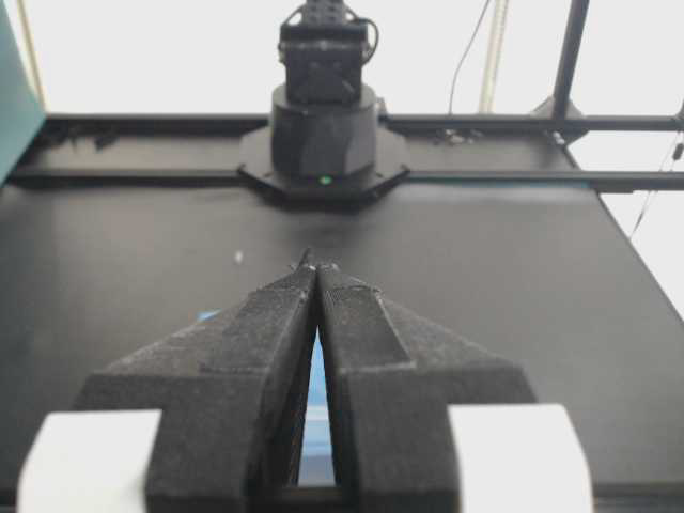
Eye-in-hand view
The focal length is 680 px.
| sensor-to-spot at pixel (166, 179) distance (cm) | 70.2 |
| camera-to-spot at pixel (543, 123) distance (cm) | 84.1 |
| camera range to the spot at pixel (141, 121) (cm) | 82.3 |
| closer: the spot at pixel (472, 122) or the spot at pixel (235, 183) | spot at pixel (235, 183) |
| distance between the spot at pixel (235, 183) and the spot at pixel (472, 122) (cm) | 31.8 |
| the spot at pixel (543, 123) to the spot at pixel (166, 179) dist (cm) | 46.3 |
